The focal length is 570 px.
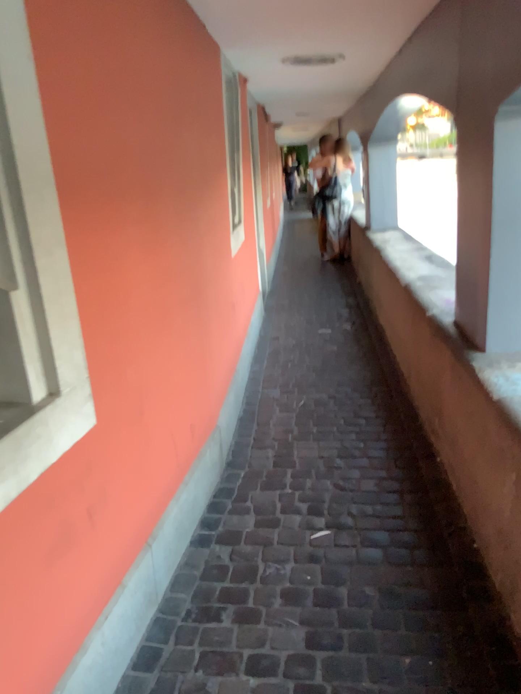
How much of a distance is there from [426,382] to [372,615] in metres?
1.29

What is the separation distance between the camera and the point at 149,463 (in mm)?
1851

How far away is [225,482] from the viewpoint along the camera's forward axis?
8.30 feet

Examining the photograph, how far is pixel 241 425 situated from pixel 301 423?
32 centimetres

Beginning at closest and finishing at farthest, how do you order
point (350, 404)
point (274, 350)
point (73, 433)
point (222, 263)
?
point (73, 433) → point (222, 263) → point (350, 404) → point (274, 350)

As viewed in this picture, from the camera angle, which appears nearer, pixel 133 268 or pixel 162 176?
pixel 133 268

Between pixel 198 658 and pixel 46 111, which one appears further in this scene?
pixel 198 658

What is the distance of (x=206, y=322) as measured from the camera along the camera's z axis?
2531mm

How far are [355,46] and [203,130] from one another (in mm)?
1196

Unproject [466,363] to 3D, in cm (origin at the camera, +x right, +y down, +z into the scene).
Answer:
(77, 9, 211)

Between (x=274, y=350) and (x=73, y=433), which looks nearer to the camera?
(x=73, y=433)

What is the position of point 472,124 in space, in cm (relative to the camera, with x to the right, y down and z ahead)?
(75, -75, 200)

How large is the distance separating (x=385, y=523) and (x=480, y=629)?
55 centimetres

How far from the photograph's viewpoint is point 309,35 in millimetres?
2844

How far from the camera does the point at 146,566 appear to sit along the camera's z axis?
5.79ft

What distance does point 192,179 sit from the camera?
230 cm

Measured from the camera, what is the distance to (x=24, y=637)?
121 cm

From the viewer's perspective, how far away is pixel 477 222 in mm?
2072

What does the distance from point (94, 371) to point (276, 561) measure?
1.00 meters

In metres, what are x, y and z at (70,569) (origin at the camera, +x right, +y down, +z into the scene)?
(-0.46, 0.56, 1.37)

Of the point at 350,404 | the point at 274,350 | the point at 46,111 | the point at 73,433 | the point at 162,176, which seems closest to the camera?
the point at 46,111

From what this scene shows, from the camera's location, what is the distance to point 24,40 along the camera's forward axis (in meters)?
1.17

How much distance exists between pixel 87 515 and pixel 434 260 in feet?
10.8
